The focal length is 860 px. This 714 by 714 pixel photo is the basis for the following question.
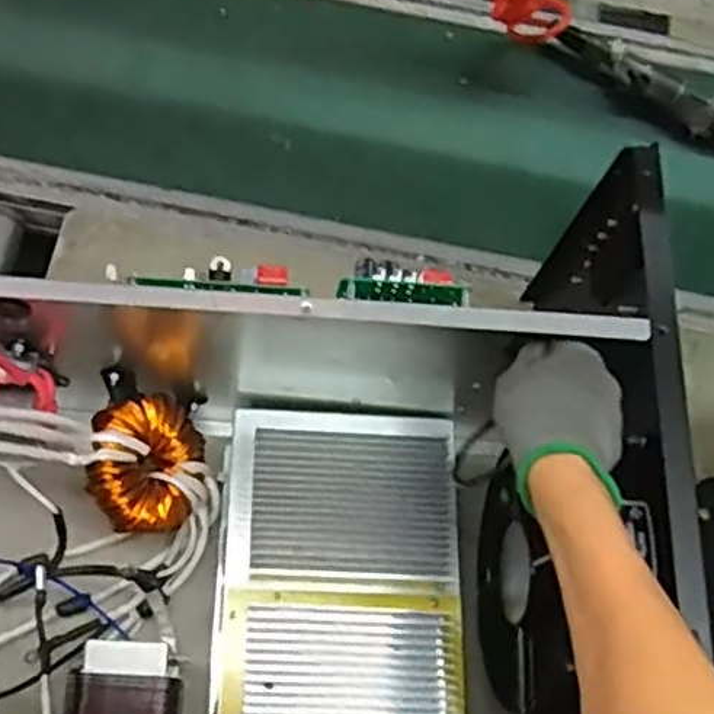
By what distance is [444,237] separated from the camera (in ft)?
3.230

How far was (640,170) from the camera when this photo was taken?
0.644 meters

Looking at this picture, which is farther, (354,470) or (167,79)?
(167,79)

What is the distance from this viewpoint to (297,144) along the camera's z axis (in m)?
0.962

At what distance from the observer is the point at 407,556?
70.0 centimetres

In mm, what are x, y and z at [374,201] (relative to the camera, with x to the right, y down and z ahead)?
(16, -170, 969)

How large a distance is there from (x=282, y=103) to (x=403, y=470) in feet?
1.526

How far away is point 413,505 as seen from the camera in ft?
2.334

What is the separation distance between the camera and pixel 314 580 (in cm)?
68.9

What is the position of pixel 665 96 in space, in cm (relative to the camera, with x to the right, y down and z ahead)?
(33.6, -28.4, 99.5)

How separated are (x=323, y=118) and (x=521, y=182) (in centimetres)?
23.2

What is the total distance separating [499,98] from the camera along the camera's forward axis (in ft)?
3.325

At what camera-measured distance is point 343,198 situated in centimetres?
96.2

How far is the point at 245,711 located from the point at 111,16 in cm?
75.5

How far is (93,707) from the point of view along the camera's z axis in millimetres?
602

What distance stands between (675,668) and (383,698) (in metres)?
0.337

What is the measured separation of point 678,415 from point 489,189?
18.66 inches

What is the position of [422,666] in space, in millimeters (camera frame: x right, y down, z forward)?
(51, 249, 682)

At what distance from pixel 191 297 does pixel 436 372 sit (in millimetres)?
292
